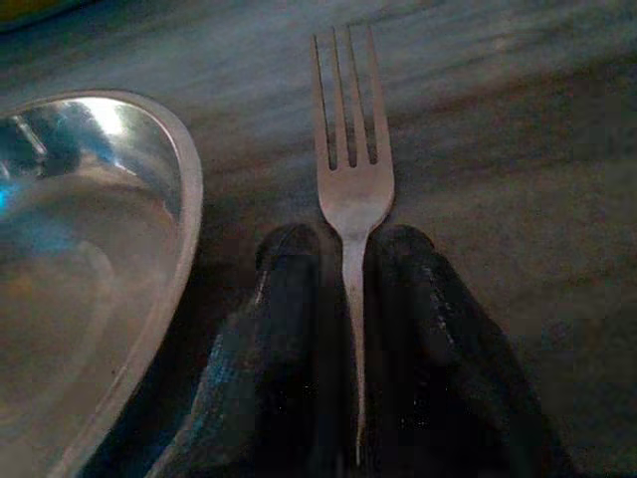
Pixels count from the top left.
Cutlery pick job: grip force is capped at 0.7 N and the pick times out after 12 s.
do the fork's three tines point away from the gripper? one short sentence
The fork has four tines, and they do point away from the gripper.
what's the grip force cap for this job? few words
0.7 N
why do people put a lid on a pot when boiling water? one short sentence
The lid traps heat so the water boils faster.
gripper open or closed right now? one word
Open
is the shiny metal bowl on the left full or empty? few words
Empty, from what's visible
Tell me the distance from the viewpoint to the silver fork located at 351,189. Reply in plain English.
4.9 inches or so.
